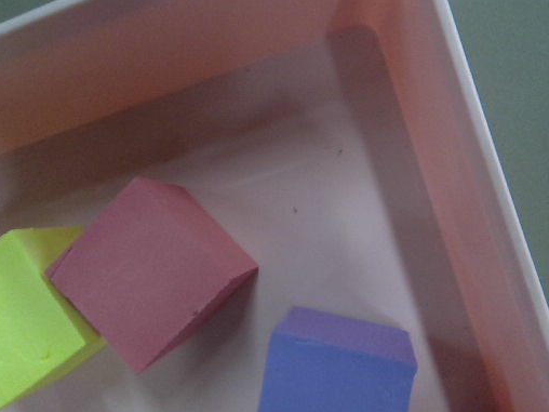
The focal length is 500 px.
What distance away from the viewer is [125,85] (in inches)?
10.22

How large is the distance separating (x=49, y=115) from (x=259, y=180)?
116mm

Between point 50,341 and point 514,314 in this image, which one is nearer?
point 514,314

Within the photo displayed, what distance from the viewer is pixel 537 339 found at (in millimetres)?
160

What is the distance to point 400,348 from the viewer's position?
0.720 feet

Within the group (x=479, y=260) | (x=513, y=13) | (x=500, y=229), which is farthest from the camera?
(x=513, y=13)

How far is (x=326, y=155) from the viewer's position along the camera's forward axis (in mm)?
267

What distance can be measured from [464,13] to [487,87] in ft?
0.13

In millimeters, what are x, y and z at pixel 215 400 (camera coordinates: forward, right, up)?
(276, -32, -107)

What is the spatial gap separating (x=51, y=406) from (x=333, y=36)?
263mm

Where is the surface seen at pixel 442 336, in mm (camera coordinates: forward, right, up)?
(255, 87, -68)

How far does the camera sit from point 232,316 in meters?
0.28

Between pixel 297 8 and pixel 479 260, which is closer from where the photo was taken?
pixel 479 260

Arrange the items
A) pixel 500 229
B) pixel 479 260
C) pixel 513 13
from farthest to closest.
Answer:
pixel 513 13 → pixel 479 260 → pixel 500 229

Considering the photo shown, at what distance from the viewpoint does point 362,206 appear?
0.26 meters

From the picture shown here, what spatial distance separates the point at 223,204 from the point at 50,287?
95mm

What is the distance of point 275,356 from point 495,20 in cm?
20.1

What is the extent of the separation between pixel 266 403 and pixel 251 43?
0.17 m

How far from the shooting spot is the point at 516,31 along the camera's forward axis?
0.25 meters

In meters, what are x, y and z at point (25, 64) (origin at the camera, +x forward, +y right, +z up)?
(0.212, -0.104, 0.059)

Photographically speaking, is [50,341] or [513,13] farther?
[513,13]

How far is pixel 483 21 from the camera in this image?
0.26m

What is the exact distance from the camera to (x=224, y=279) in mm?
213
